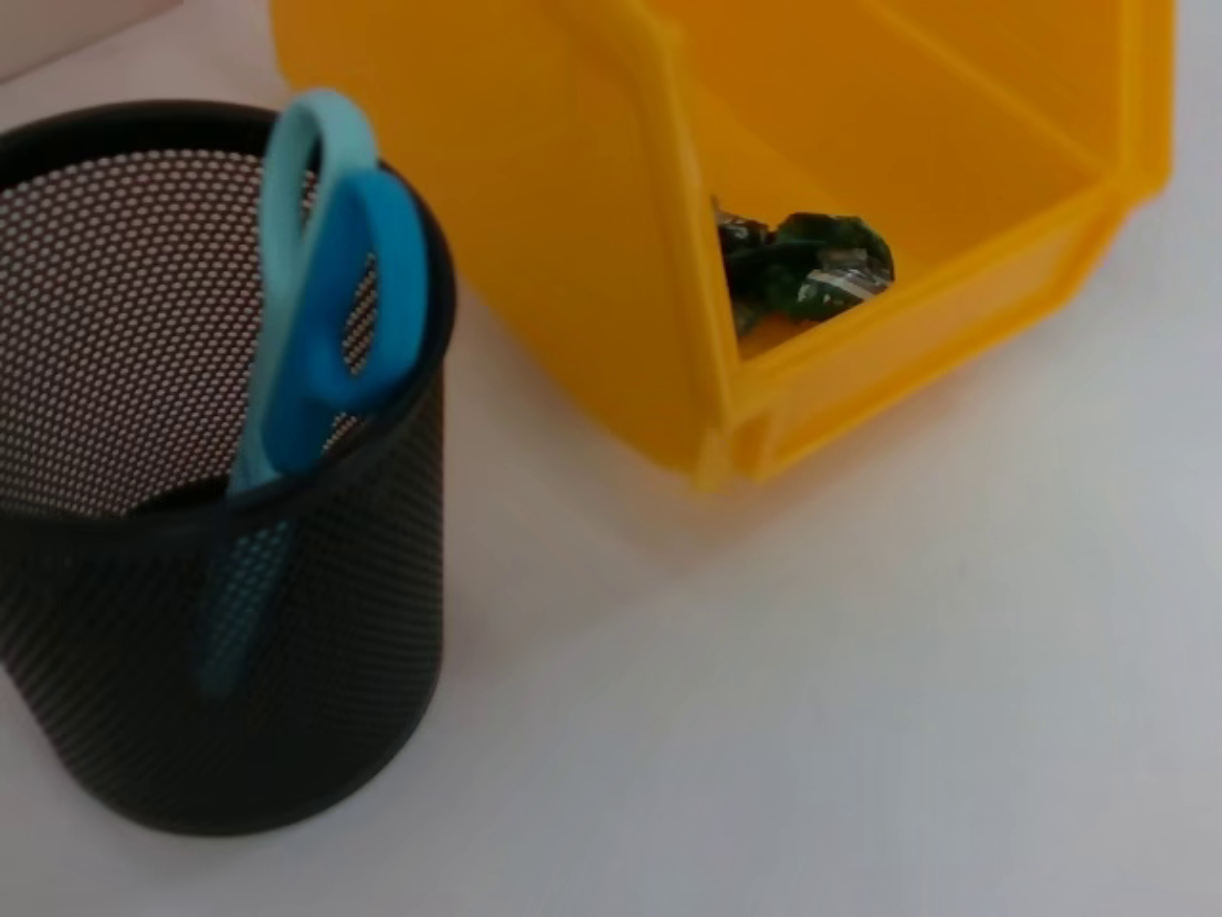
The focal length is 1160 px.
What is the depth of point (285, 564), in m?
0.16
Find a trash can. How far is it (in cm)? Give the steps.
Pixel: (128, 201)
Endpoints: (227, 106), (227, 833)
Size in the image = 833 − 106 = 727 px
Physical size ≈ 12.7 cm
Distance from the camera = focal length × physical size ÷ size in the image = 1160 × 12.7 ÷ 727 = 20.3 cm
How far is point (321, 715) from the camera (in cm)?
19.3
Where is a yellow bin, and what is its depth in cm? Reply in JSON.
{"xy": [569, 132], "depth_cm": 22.7}
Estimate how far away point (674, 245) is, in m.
0.20
